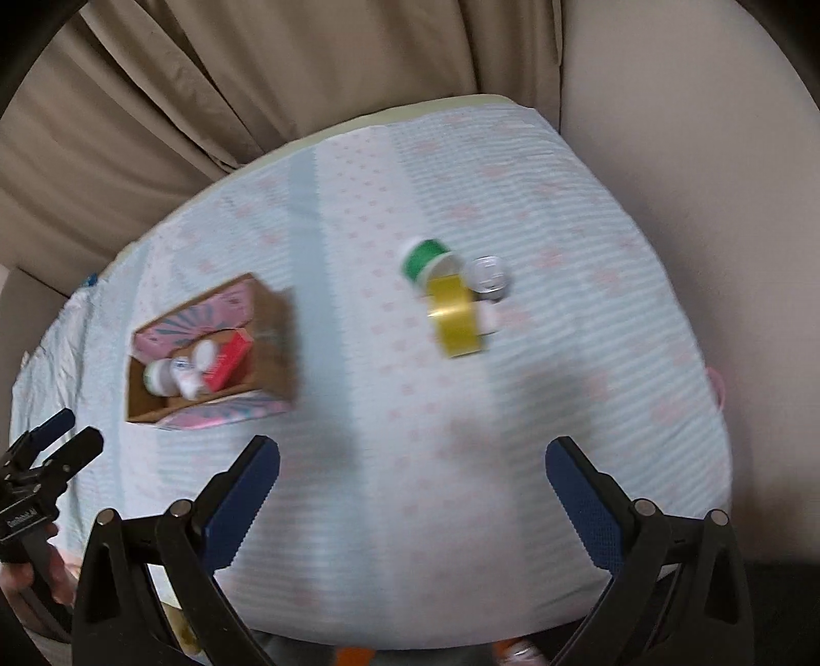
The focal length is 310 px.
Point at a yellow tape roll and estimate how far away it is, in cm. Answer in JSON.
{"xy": [451, 313], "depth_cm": 32.0}
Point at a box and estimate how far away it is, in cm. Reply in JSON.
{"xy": [260, 387], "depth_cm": 33.9}
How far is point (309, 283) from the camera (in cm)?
47.3
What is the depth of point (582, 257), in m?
0.391
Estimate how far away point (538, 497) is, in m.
0.303
